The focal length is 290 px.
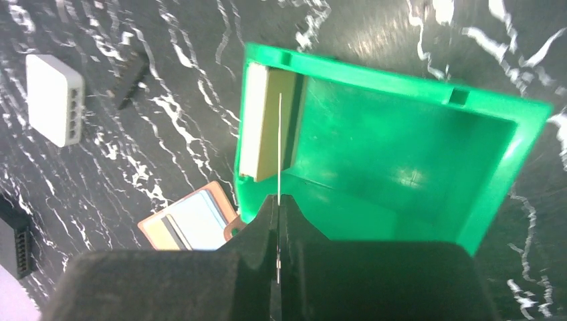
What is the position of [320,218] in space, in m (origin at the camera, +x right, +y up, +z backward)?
(0.028, -0.042, -0.222)

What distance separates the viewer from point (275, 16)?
0.770 feet

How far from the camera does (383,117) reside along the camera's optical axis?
22.3 cm

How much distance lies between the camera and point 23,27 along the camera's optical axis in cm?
37.3

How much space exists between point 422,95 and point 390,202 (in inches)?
4.77

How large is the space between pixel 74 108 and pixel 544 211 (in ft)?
1.607

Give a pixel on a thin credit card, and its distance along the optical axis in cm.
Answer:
(279,147), 23.4 cm

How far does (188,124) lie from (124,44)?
0.112 metres

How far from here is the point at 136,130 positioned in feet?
1.134

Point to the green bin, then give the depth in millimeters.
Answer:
(401, 87), 146 millimeters

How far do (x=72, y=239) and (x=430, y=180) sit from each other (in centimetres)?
56.8

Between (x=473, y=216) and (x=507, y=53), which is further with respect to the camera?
(x=507, y=53)

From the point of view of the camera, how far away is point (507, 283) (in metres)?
0.225

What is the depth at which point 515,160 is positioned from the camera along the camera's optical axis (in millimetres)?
132

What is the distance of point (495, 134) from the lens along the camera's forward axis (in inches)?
5.94

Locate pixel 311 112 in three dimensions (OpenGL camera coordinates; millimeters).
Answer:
(23, 44, -247)

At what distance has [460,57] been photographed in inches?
7.57

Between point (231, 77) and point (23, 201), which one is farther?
point (23, 201)

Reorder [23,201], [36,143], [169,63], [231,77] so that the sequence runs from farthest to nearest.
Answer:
1. [23,201]
2. [36,143]
3. [169,63]
4. [231,77]
